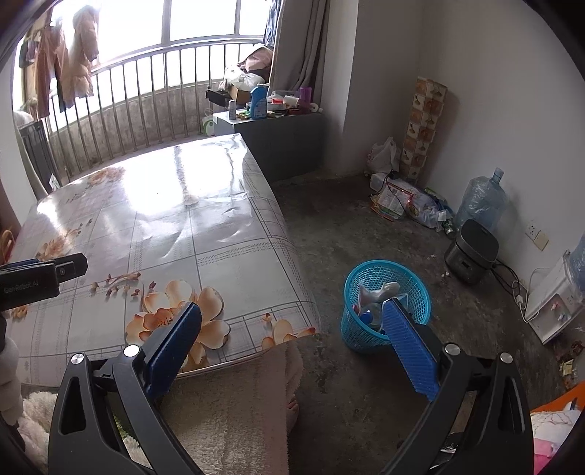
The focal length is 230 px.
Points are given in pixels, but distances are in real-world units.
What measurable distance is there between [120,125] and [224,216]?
2.379 m

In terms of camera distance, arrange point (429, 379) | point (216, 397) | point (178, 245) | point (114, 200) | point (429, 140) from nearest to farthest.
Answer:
1. point (429, 379)
2. point (216, 397)
3. point (178, 245)
4. point (114, 200)
5. point (429, 140)

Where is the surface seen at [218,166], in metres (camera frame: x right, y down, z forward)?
(-0.152, -0.157, 0.437)

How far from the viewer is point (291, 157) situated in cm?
128.8

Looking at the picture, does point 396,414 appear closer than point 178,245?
No

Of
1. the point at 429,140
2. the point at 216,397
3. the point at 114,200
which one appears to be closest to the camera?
the point at 216,397

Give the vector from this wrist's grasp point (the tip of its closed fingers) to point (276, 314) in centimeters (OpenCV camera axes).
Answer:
(-1.5, 3.6, 8.5)

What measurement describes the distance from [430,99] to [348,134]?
583 mm

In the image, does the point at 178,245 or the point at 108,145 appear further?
the point at 108,145

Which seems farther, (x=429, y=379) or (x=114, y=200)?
(x=114, y=200)

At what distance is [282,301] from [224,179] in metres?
0.272

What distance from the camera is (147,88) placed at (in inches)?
58.74

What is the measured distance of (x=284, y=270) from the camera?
0.861 ft

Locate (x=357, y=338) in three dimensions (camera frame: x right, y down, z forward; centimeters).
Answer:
(18.1, 26.6, 55.6)

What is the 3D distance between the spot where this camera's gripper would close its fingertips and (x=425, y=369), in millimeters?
84

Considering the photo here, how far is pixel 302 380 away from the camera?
0.564 m

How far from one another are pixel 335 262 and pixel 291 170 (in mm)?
717

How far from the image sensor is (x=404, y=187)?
119.2cm

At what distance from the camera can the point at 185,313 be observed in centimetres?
9.2

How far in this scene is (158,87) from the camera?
1.547 meters

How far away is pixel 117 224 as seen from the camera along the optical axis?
29.4 centimetres

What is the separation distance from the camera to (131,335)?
0.570 ft

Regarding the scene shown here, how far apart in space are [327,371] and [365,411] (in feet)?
0.585

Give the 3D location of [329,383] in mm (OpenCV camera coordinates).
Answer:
(113, 413, 556)

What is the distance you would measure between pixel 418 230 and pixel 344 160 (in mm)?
646

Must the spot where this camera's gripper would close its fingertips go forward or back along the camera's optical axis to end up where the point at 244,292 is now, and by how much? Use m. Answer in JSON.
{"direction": "forward", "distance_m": 0.100}

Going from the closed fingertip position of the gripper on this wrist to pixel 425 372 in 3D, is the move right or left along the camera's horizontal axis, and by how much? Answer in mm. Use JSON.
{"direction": "right", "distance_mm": 47}
